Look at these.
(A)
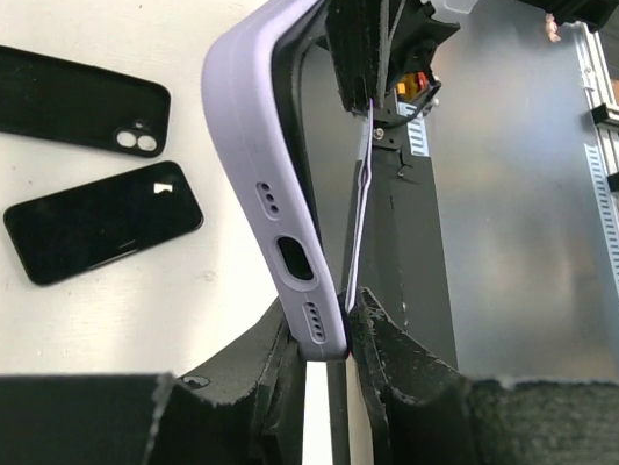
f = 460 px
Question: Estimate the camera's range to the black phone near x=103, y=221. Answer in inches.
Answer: 15.6

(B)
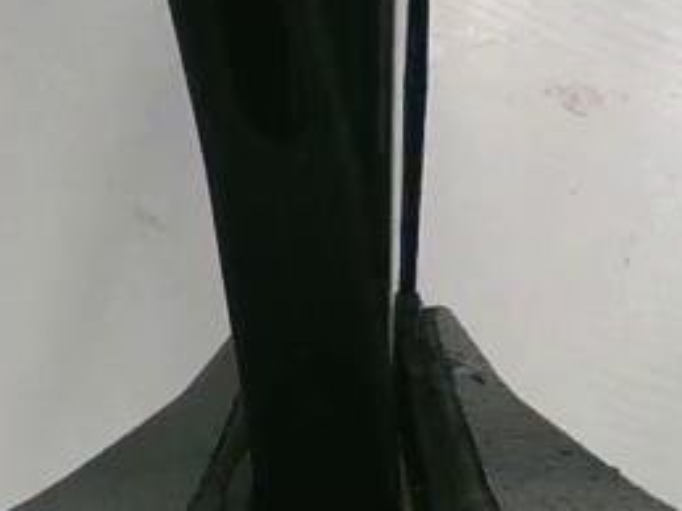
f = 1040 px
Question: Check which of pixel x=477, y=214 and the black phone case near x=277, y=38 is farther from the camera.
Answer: pixel x=477, y=214

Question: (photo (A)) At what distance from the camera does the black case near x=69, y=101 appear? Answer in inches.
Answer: 16.1

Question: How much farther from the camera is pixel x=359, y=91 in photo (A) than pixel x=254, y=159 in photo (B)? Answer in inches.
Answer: 3.9

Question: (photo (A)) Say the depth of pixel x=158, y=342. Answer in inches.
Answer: 15.5

